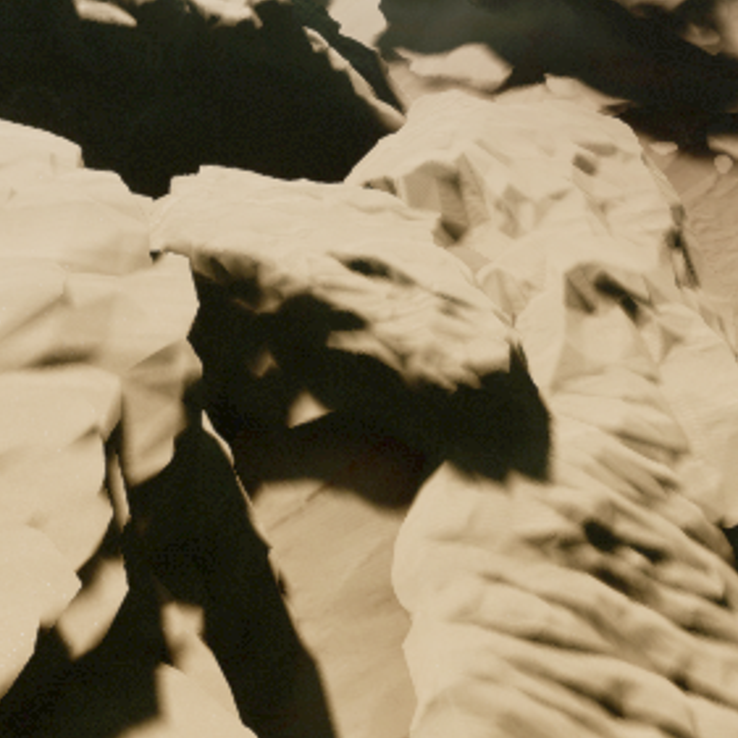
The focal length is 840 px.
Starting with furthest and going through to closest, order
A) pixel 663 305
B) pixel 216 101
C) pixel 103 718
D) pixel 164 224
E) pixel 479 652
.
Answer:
1. pixel 216 101
2. pixel 663 305
3. pixel 164 224
4. pixel 479 652
5. pixel 103 718

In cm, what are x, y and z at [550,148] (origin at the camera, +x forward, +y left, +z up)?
(1859, -362, 460)

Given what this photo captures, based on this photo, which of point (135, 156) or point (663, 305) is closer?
point (663, 305)

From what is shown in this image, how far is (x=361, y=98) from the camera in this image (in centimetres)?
2087

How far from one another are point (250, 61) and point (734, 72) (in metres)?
16.2

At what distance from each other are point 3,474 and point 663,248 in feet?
47.0

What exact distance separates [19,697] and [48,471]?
6.64 ft

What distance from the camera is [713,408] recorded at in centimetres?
1476

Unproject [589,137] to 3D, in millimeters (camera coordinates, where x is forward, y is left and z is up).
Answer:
(19370, -4590, 4981)

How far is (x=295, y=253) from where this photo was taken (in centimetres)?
1228

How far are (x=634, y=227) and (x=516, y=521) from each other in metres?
8.30

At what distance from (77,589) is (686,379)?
38.2ft

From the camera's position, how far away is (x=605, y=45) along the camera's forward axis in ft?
94.0

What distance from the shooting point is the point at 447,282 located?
43.2ft

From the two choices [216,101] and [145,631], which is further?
[216,101]

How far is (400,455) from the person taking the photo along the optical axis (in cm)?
1224

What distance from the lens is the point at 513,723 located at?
1015cm

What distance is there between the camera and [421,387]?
12172 mm

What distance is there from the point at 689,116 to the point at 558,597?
19.5 meters

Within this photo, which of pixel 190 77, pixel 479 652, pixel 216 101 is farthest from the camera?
pixel 216 101

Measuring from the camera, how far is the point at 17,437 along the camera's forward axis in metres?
7.29

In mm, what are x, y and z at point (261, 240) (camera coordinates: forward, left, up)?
(12549, 1688, 1915)

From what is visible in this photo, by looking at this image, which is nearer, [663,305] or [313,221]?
[313,221]
